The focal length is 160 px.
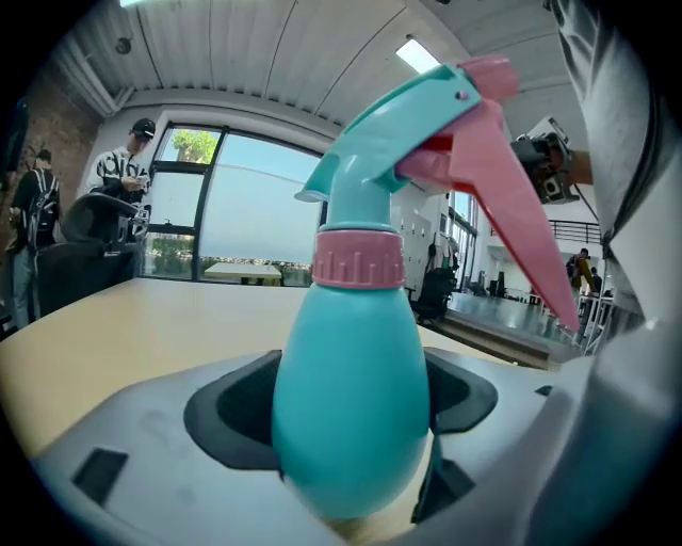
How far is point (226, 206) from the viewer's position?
182.7 centimetres

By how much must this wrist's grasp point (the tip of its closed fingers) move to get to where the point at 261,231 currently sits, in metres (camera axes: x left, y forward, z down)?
(1.192, 2.022, -0.619)

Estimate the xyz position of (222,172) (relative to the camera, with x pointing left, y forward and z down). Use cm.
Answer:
(168.0, 169.8, -136.8)

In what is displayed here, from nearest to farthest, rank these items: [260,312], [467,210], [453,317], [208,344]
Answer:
1. [208,344]
2. [260,312]
3. [453,317]
4. [467,210]

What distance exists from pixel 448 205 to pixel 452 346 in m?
4.510

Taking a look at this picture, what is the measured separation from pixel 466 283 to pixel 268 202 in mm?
6400

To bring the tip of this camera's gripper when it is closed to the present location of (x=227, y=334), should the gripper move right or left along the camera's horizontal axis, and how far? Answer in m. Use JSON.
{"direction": "left", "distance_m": 0.267}

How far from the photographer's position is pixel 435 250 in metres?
3.134

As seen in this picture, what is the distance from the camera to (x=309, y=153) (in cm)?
220.0

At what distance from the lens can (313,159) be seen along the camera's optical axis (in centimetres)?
228.5

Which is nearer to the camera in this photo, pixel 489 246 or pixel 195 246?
pixel 195 246

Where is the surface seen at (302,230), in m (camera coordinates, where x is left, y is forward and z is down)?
(0.653, 2.423, -0.630)

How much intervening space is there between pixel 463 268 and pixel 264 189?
19.753 ft

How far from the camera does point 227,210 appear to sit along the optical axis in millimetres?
1847

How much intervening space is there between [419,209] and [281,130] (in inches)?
113.00

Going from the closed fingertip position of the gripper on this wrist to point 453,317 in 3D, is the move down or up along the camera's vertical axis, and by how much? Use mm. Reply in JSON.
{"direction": "down", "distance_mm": 717}

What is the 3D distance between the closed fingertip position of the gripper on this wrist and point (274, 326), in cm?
34.8

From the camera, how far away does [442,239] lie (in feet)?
10.461

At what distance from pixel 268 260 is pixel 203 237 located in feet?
3.194

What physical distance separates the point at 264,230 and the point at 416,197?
2911mm

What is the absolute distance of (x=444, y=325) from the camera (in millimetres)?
2270

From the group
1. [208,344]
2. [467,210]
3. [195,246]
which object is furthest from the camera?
[467,210]

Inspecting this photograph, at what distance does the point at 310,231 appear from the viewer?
2.492 m

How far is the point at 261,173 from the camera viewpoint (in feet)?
6.465

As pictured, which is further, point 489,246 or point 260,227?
point 489,246

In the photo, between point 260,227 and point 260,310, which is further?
point 260,227

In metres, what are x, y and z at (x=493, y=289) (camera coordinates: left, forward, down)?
(-5.210, 4.388, 0.638)
